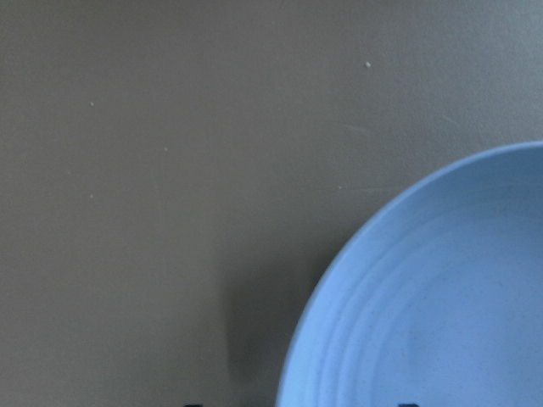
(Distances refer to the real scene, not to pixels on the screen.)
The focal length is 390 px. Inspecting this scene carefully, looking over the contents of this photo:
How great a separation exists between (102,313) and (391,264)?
0.409 ft

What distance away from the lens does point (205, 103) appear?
0.17 m

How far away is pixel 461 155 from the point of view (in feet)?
0.60

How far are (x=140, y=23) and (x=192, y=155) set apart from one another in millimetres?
62

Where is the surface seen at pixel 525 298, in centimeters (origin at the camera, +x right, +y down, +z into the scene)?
(11.6, 4.3, 18.0)

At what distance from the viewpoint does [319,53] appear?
0.18 meters

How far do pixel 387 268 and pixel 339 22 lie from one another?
0.11m

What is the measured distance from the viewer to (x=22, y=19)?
6.59 inches

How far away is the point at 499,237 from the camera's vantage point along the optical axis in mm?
177

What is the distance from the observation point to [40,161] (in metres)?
0.17

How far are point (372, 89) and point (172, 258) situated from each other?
11.7cm

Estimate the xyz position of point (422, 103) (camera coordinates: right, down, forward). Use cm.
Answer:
(7.0, -4.7, 18.2)

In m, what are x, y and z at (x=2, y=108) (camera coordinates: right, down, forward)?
(-0.114, -0.041, 0.166)

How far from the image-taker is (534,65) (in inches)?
7.36

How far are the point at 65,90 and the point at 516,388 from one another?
0.786 feet

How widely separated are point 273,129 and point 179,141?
4.2 centimetres

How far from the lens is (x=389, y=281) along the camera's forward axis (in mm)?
171

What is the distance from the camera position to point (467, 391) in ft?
0.58
